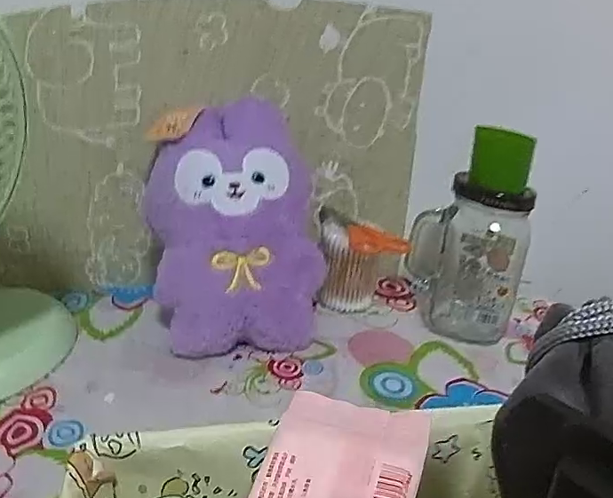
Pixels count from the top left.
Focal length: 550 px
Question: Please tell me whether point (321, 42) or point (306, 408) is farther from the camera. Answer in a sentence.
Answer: Ranking point (321, 42) and point (306, 408) by depth, the farther comes out as point (321, 42).

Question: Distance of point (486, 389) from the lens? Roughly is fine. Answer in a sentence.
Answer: Point (486, 389) has a depth from the camera of 406 mm.

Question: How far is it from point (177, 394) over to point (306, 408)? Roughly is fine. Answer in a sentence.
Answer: The straight-line distance between point (177, 394) and point (306, 408) is 262 mm.

